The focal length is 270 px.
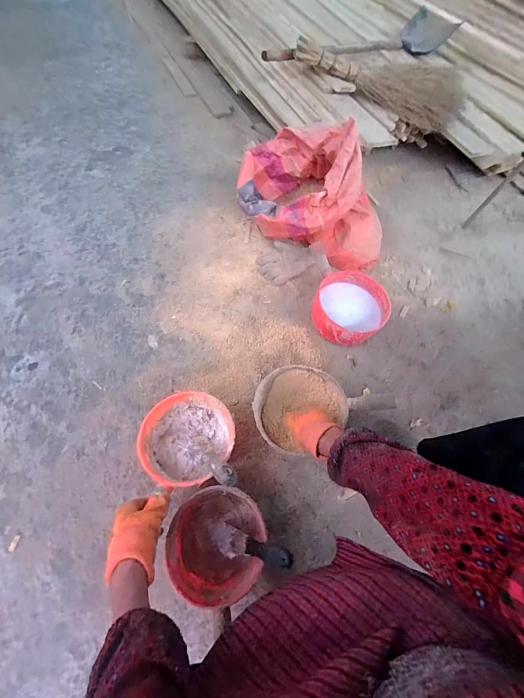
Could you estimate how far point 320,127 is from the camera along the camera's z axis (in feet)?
2.853

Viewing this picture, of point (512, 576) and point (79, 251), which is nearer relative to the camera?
point (512, 576)

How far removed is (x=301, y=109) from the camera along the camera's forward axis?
3.602 ft

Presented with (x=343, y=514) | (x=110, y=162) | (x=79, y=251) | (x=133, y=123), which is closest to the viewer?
(x=343, y=514)

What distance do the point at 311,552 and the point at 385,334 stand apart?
2.033 ft

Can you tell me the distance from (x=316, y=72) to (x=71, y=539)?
1755 mm

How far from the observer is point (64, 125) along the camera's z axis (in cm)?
130.4

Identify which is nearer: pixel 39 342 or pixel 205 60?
pixel 39 342

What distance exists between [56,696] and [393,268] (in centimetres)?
131.5

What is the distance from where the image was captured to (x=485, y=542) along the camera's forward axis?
9.24 inches

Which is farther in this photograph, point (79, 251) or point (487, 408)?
point (79, 251)

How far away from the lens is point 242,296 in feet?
2.891

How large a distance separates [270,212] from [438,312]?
62.6cm

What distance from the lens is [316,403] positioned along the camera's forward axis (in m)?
0.676

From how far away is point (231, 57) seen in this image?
1368mm

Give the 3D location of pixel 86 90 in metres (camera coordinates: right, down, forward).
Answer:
(-0.936, -1.380, 1.466)

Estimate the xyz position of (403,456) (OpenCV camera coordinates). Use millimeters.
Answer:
(185, 140, 360)

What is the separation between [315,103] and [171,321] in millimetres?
1046

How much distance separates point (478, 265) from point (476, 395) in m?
0.541

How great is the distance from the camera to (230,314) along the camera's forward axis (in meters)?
0.847

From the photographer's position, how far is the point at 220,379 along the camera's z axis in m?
0.747

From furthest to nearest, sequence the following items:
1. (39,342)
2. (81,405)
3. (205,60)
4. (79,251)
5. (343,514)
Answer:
(205,60) → (79,251) → (39,342) → (81,405) → (343,514)

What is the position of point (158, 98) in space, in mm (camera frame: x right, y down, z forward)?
(-578, -1400, 1533)
